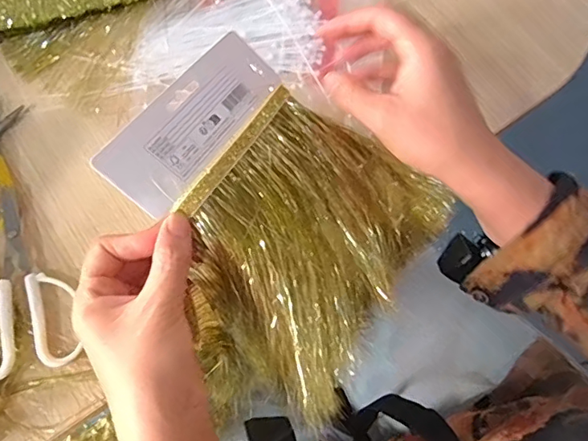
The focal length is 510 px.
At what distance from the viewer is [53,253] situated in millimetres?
398

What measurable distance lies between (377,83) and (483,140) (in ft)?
0.359

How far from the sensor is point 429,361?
1.826ft

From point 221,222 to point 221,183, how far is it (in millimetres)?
25

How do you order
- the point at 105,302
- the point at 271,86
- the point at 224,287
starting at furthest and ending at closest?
the point at 271,86 > the point at 224,287 > the point at 105,302

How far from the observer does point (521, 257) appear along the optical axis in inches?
13.78

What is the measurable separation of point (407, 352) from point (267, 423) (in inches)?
10.69

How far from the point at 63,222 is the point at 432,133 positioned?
0.950ft

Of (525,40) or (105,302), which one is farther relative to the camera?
(525,40)

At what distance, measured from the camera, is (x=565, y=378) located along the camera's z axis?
0.539m

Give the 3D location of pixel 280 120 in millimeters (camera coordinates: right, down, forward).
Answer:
(-10, -71, 369)

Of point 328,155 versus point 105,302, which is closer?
point 105,302

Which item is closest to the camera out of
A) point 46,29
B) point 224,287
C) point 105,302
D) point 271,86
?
point 105,302

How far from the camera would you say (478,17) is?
18.89 inches

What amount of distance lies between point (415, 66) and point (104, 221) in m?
0.263

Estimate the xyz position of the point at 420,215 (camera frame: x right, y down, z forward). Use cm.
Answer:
(10.1, -0.4, 41.5)

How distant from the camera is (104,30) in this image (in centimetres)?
45.3

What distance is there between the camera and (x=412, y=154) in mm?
342

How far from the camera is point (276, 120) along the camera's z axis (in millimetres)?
366

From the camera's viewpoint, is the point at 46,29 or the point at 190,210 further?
the point at 46,29

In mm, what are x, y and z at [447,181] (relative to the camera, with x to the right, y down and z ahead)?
(101, -25, 342)

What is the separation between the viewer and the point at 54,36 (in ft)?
1.480

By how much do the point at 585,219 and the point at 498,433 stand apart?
0.500 feet
